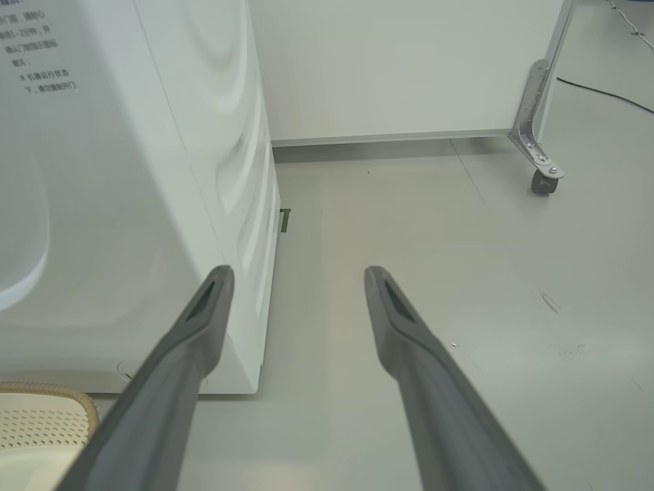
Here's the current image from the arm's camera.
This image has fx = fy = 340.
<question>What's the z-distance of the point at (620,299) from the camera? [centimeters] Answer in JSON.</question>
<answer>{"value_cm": 60.6}</answer>
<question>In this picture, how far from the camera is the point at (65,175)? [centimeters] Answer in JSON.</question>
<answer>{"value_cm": 20.2}</answer>
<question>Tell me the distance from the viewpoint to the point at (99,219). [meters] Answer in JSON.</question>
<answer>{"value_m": 0.227}</answer>
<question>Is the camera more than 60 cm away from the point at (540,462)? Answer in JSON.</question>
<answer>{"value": false}</answer>
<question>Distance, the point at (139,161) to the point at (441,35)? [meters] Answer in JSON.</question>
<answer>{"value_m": 0.793}</answer>
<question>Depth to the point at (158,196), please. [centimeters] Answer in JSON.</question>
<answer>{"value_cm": 21.9}</answer>
